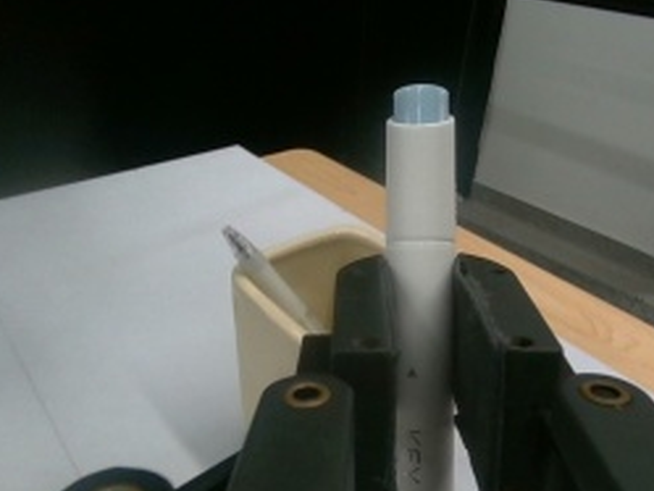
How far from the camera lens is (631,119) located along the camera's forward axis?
147.7cm

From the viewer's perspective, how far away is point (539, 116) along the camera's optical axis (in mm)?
1685

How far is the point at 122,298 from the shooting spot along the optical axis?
1.383 feet

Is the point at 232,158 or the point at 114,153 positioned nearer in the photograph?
the point at 232,158

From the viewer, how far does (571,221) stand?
1.71 meters

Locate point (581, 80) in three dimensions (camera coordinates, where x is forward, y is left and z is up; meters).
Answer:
(1.548, -0.706, 0.458)

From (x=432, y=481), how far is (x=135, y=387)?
0.29 m

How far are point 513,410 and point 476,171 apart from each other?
76.26 inches

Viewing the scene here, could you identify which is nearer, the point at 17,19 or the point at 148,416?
the point at 148,416

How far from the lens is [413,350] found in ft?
0.30

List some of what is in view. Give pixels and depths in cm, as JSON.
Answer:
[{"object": "thin white pen", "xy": [258, 271], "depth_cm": 25.6}, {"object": "cup", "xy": [277, 311], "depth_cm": 23.6}, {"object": "marker", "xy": [418, 195], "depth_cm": 9.1}]

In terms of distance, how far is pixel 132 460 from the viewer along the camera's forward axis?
0.30m

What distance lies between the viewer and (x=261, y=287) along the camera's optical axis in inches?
10.13

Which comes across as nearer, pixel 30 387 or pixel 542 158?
pixel 30 387

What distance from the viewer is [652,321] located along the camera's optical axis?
1.41m

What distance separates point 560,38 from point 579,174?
0.39m

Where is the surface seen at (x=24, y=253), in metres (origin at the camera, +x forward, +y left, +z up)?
(0.470, 0.239, -0.007)

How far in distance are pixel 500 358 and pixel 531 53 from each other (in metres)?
1.76
